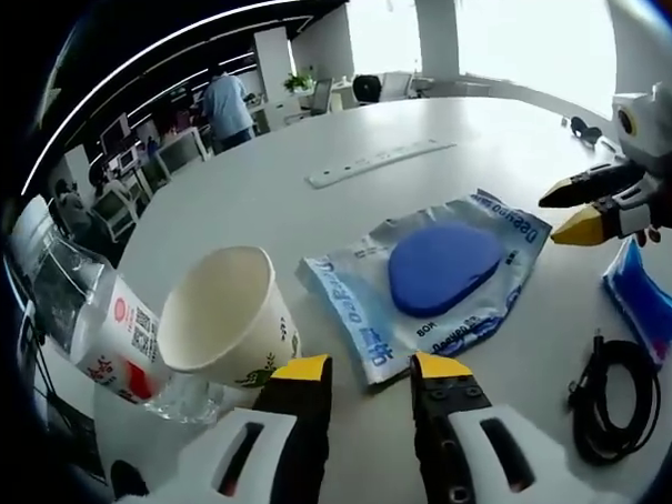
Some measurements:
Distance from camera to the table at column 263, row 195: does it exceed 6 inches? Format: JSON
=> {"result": true}
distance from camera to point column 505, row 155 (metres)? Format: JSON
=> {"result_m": 0.330}
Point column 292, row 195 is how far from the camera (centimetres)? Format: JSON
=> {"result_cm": 32.8}
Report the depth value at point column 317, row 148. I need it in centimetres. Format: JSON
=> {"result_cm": 47.6}
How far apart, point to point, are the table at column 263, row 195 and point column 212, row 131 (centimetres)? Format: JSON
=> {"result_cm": 240.5}
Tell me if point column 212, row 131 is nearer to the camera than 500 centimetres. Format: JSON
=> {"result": true}
